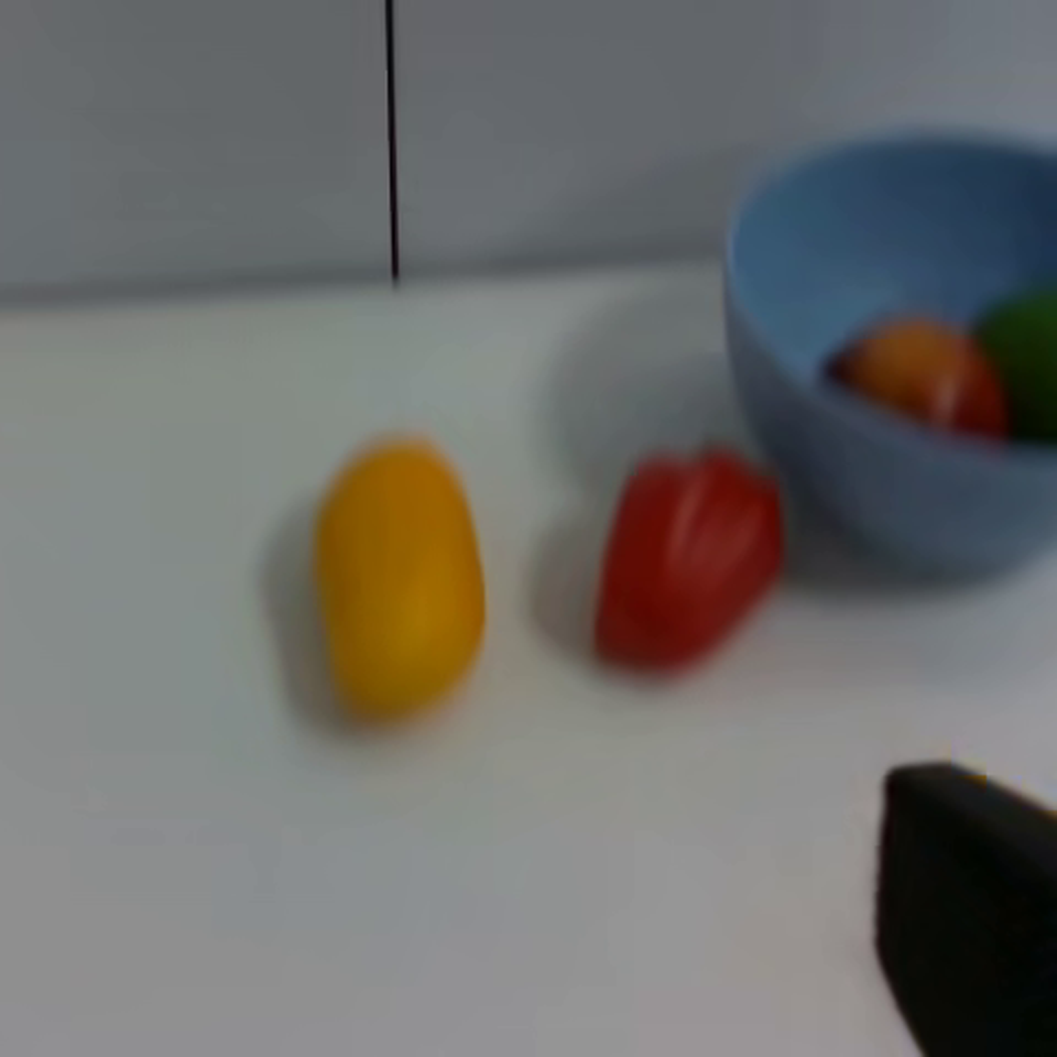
- Do you know how wide the mango is?
- 56mm
- the depth at the bowl?
- 420mm
